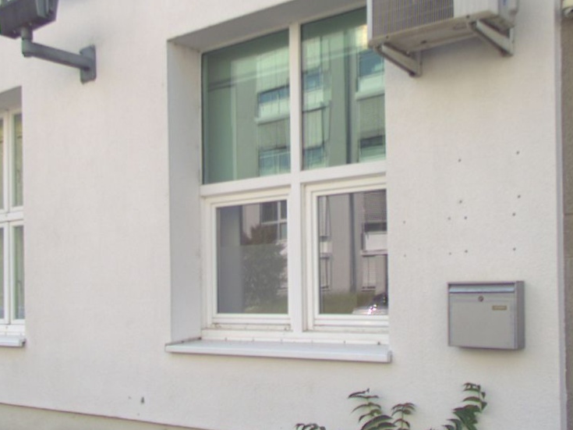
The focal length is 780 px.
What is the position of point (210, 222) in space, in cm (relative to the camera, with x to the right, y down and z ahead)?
(-56, 6, 566)

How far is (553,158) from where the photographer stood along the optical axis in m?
3.81

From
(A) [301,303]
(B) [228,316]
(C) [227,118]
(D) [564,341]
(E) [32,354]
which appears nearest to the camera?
(D) [564,341]

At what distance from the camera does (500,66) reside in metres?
4.03

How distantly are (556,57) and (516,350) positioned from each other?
1.37 metres

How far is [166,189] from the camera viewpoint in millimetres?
5409

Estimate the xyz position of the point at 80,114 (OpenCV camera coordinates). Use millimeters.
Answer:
(-1606, -753, 6055)

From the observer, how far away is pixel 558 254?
3746mm

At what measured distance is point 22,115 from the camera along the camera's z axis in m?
6.51

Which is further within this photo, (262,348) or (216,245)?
(216,245)

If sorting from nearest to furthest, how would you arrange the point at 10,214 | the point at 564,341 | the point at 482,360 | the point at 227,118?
the point at 564,341 < the point at 482,360 < the point at 227,118 < the point at 10,214

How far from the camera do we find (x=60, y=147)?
6182mm

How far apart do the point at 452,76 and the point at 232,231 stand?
7.55ft

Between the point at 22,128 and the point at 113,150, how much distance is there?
2.21 metres

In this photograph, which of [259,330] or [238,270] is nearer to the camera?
[259,330]

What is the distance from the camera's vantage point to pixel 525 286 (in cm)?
379

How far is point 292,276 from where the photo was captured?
512 cm

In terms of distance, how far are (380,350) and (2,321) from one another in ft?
13.5

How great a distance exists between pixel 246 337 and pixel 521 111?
2371 millimetres

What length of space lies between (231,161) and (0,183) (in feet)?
10.2

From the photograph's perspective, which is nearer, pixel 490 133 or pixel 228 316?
pixel 490 133

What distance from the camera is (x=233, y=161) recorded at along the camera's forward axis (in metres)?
5.65

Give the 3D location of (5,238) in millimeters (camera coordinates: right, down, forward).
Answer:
(-2618, 212, 7115)
